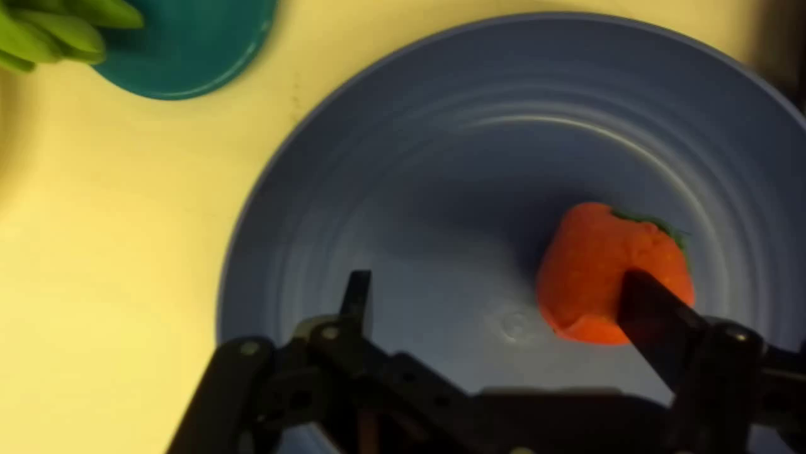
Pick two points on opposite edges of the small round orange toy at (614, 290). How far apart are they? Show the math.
True span ≈ 4.8 cm
Endpoints: (600, 344), (635, 215)
Apparent span = sqrt((635 - 600)^2 + (344 - 215)^2) = 134 px
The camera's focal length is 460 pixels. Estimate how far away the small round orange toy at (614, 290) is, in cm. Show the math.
Distance from the camera = focal length * true span / apparent span = 460 * 4.8 / 134 = 16.5 cm
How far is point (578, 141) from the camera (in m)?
0.20
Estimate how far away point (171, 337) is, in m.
0.23
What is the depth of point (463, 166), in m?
0.20
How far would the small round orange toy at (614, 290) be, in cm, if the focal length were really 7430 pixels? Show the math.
Distance from the camera = focal length * true span / apparent span = 7430 * 4.8 / 134 = 266.1 cm
